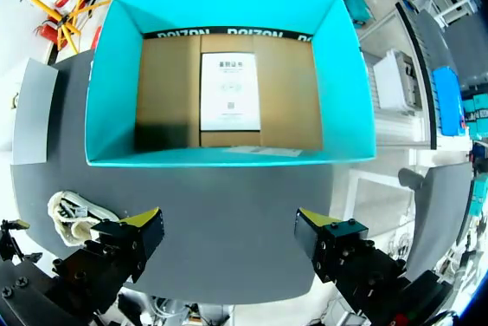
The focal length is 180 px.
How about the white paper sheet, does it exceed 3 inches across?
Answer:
Yep.
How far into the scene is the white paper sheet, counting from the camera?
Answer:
13.7 inches.
